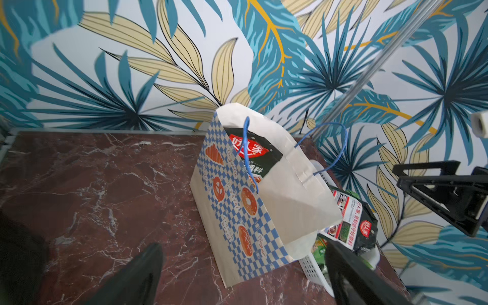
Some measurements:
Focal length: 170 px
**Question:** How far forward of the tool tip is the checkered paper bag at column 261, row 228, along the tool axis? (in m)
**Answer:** 0.127 meters in the pointing direction.

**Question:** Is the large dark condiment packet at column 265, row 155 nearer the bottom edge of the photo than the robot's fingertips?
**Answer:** No.

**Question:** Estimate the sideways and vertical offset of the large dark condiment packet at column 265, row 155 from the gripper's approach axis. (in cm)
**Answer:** It's 5.4 centimeters to the right and 11.0 centimeters down in the gripper's frame.

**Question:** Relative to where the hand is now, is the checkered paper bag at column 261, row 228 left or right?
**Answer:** Confirmed: right.

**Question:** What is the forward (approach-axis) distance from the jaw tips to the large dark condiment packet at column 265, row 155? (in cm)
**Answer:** 31.3 centimeters along the approach axis.

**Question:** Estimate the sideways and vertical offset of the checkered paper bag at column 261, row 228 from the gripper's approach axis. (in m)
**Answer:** The sideways and vertical offset from the gripper's axis to the checkered paper bag at column 261, row 228 is 0.029 meters to the right and 0.133 meters down.

